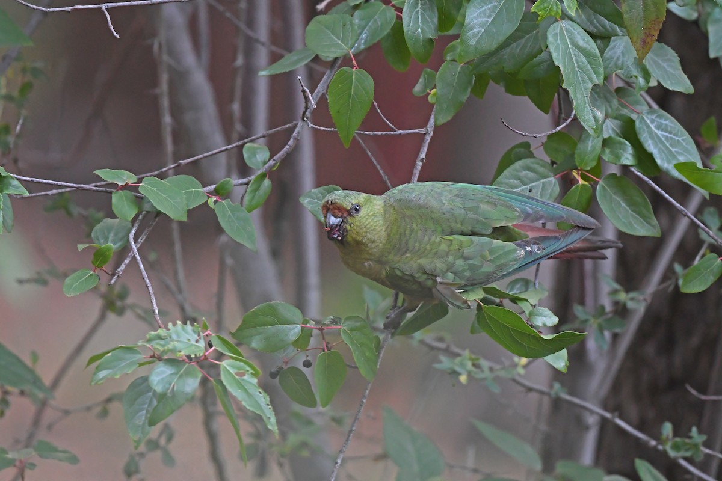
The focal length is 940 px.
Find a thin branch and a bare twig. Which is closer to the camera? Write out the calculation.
Thin branch: at (372, 132), depth ≈ 103.1 cm
Bare twig: at (144, 276), depth ≈ 89.3 cm
Depths: 89.3 < 103.1
Answer: bare twig
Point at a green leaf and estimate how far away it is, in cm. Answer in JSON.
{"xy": [521, 333], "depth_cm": 89.4}
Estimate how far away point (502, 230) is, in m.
1.109
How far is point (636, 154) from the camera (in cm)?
101.7
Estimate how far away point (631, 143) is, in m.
1.025
